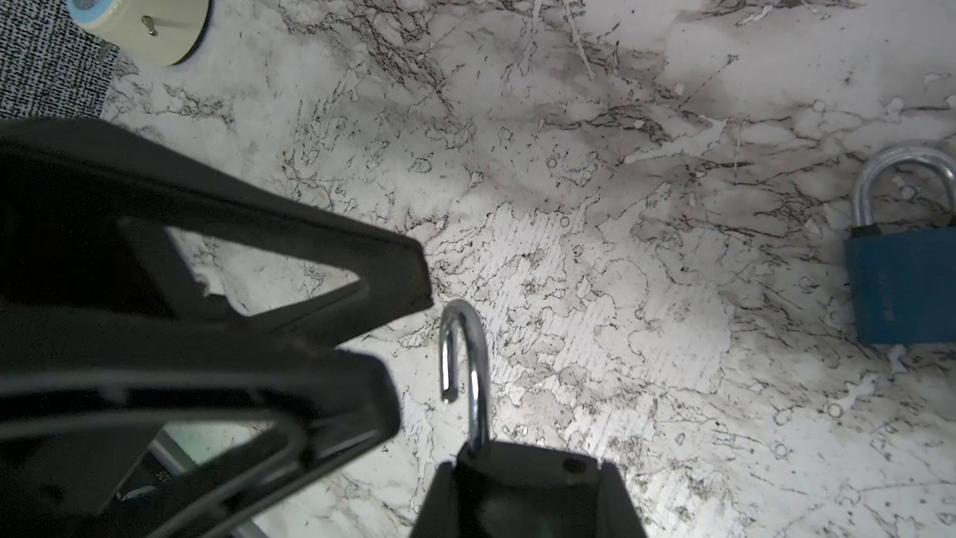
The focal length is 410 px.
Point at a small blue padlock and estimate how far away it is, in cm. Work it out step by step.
Position in the image: (929, 279)
Edge pixels: (914, 147), (936, 341)
Apparent size = sqrt((936 - 914)^2 + (341 - 147)^2) = 195 px
Actual size: about 6.9 cm
Distance = focal length * actual size / apparent size = 410 * 6.9 / 195 = 14.5 cm
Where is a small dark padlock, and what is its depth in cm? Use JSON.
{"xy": [528, 490], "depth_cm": 8.2}
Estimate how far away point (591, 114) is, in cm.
21.3
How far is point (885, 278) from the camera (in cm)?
15.2
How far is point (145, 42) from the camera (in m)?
0.310
